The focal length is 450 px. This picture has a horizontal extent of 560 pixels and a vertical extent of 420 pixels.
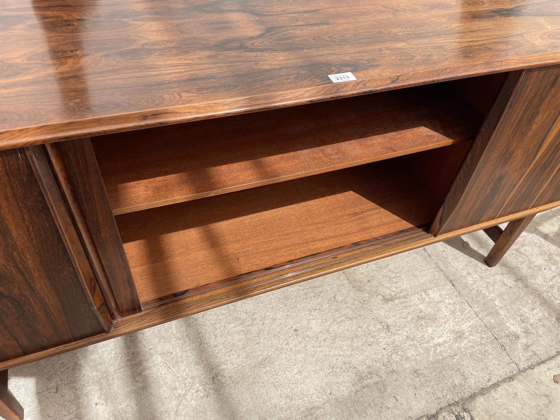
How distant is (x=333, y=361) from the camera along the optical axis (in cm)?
119

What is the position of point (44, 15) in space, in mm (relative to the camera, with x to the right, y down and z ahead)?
(-431, -355, 815)

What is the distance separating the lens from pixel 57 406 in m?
1.08

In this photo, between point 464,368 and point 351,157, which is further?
point 464,368

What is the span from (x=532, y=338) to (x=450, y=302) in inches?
9.4

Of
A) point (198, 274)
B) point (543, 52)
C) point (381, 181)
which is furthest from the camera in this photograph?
point (381, 181)

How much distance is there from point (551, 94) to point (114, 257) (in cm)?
92

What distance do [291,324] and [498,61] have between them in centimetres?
83

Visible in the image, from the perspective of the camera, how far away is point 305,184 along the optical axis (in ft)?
4.10

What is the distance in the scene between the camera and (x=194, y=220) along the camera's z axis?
1143 mm

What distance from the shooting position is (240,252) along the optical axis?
1083 millimetres

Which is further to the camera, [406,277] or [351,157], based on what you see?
[406,277]

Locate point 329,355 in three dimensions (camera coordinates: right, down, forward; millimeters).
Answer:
(132, 390, 1197)

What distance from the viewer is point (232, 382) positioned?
3.74ft

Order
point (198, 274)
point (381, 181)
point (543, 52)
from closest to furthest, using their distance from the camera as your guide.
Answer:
point (543, 52) → point (198, 274) → point (381, 181)

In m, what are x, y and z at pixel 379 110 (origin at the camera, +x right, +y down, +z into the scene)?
(0.23, -0.23, 1.04)

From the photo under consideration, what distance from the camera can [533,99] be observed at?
2.94ft

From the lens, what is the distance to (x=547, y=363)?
1.22 metres

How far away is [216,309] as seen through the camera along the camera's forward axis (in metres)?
1.28

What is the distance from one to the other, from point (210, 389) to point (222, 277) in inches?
12.2

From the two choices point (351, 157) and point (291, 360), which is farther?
point (291, 360)

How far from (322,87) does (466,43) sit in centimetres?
34

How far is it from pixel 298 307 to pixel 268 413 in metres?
0.31
